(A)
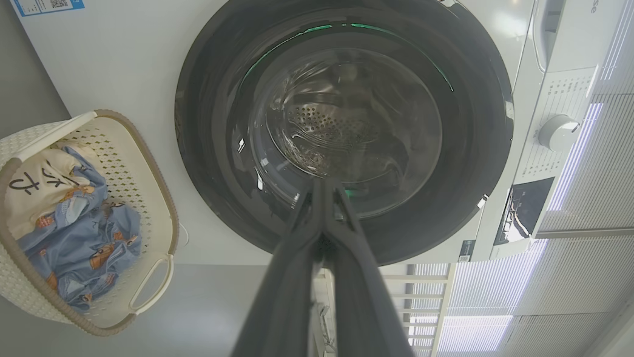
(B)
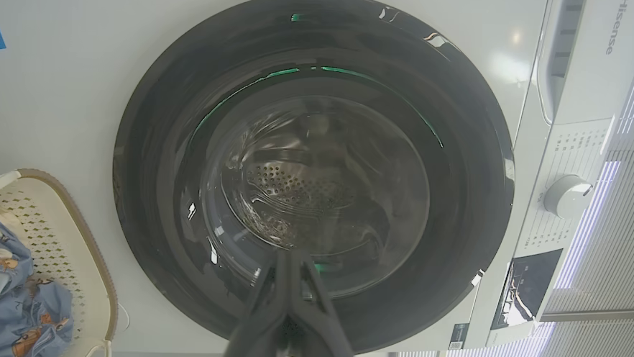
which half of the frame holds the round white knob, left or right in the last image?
right
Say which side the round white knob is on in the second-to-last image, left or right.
right
